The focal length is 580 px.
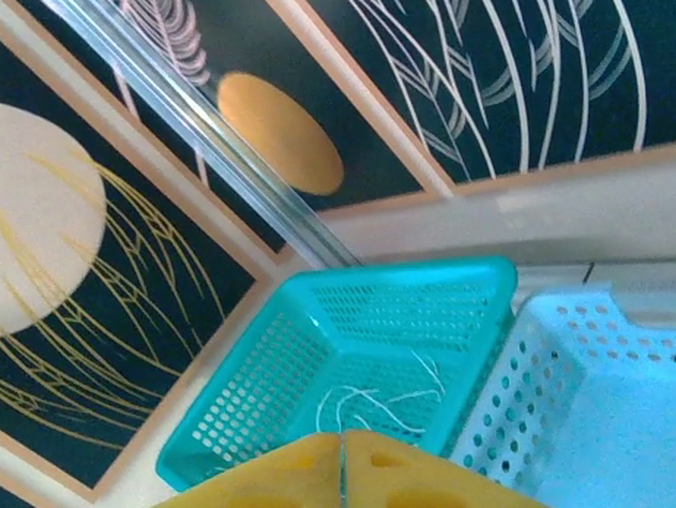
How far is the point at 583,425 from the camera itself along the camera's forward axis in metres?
0.41

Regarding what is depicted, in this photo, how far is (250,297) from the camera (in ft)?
2.46

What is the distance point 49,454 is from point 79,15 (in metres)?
0.48

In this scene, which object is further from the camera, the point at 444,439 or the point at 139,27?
the point at 139,27

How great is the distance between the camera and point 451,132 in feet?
1.61

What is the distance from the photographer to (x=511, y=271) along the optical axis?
41.2 centimetres

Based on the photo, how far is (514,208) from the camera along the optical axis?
1.716 feet

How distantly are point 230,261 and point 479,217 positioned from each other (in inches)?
12.88

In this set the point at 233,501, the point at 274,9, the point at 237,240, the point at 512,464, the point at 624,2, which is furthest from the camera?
the point at 237,240

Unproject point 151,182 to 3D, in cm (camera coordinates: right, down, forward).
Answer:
(-22.3, -8.6, 68.5)

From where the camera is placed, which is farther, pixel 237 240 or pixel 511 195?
pixel 237 240

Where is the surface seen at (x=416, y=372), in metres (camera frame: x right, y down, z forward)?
(0.077, 0.117, 0.571)

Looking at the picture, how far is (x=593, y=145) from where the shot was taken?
16.36 inches

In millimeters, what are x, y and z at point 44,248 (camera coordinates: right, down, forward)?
(-320, -6, 622)

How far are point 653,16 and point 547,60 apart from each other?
71mm

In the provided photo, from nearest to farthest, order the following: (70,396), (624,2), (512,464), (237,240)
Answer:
(624,2) < (512,464) < (70,396) < (237,240)

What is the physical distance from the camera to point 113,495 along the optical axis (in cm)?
65.0

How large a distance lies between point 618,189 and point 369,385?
31.1 cm

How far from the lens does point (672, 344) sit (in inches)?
14.34

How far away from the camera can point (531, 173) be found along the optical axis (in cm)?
47.4

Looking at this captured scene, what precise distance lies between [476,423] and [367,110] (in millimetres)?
295

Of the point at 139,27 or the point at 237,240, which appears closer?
the point at 139,27

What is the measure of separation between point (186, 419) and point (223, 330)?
0.473 feet
